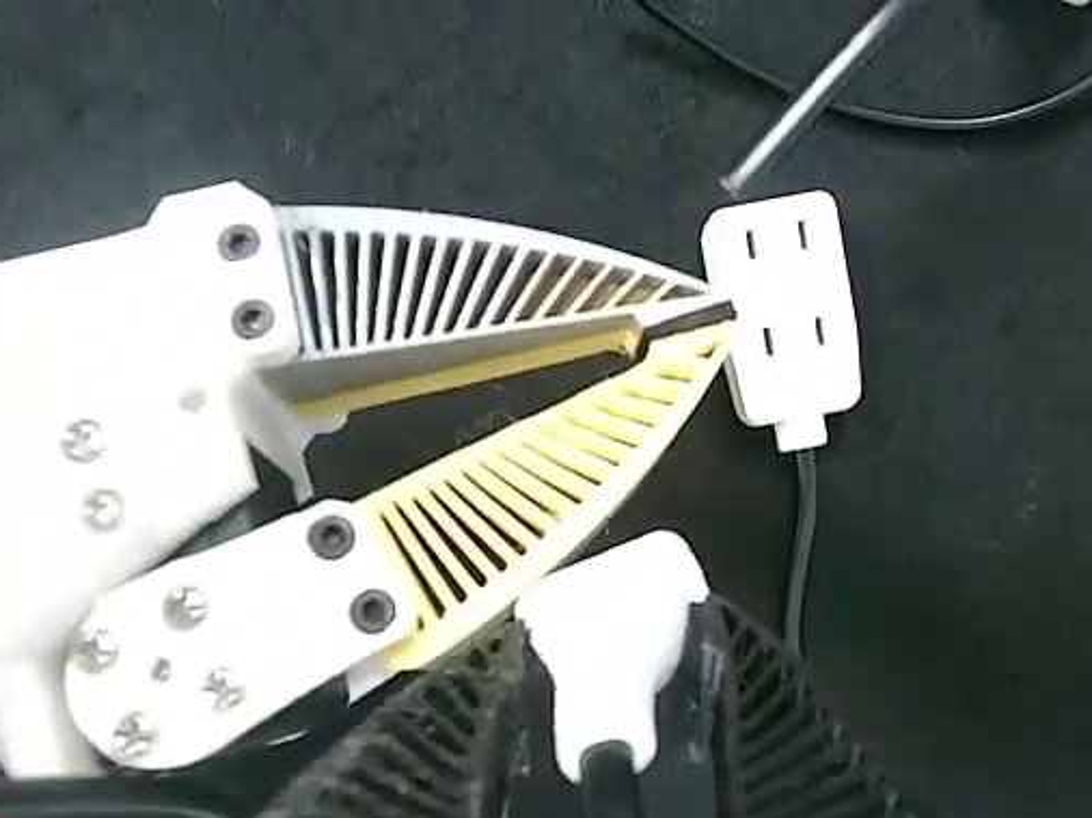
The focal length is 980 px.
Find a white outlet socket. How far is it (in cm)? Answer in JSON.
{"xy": [786, 305], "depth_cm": 21.7}
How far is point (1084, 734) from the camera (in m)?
0.26
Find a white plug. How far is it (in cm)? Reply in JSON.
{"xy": [611, 618], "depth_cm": 12.9}
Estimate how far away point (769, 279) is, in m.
0.22
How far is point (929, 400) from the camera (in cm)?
24.5
